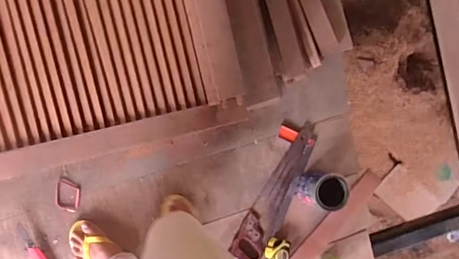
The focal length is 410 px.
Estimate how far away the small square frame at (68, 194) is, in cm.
117.2
